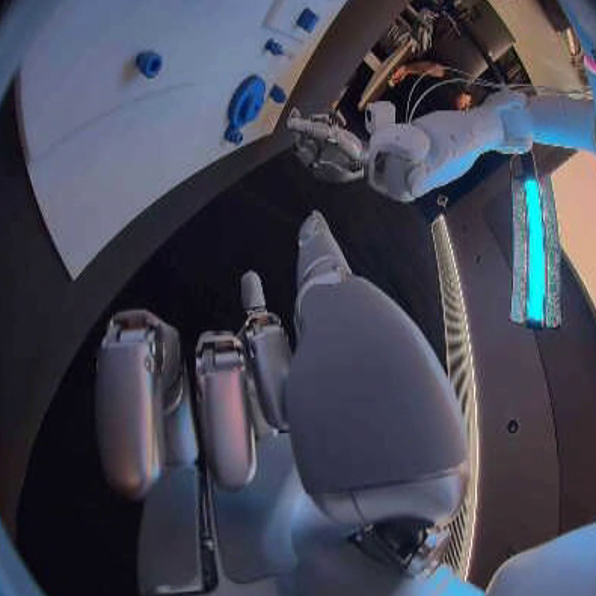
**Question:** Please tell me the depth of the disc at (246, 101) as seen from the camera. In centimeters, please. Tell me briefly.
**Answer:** The disc at (246, 101) lies at roughly 20.7 cm from the camera.

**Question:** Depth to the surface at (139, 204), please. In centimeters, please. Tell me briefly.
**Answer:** Seen from the camera, the surface at (139, 204) lies at a depth of 17.5 cm.

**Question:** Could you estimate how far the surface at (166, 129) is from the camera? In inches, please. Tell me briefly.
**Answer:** The surface at (166, 129) appears at a camera distance of 5.7 in.

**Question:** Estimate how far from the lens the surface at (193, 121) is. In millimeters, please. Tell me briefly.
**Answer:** The camera sees the surface at (193, 121) at a depth of 172 mm.

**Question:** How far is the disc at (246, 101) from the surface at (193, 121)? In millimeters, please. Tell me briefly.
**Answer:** Going straight from the disc at (246, 101) to the surface at (193, 121) covers 73 mm.

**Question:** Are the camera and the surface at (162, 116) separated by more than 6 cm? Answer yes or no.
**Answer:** Yes

